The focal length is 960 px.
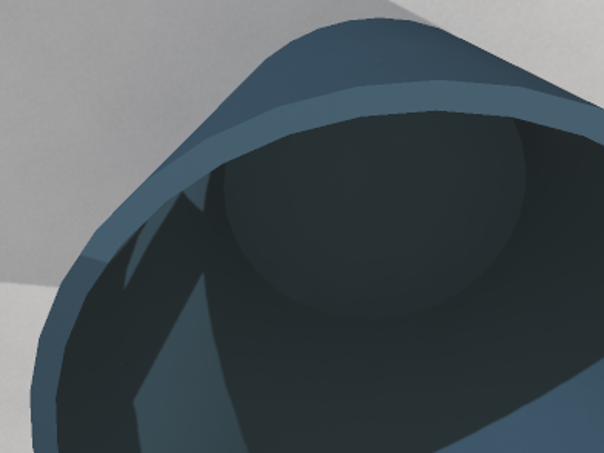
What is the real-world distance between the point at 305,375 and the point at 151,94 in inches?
2.36

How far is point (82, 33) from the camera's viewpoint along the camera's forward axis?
0.18m

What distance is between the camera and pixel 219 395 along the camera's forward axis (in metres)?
0.16

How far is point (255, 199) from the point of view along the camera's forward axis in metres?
0.18

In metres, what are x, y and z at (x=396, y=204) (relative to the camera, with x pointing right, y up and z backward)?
(0.018, 0.004, -0.183)

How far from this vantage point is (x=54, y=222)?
0.19m

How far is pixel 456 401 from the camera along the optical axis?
17.0 centimetres

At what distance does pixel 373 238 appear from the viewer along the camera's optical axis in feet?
0.61

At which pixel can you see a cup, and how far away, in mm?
(419,367), 180 mm

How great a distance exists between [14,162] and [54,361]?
0.09m

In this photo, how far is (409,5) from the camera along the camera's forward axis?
173mm

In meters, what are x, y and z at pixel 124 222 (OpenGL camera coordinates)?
(-0.018, 0.000, -0.098)

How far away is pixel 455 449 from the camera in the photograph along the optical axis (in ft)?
0.53
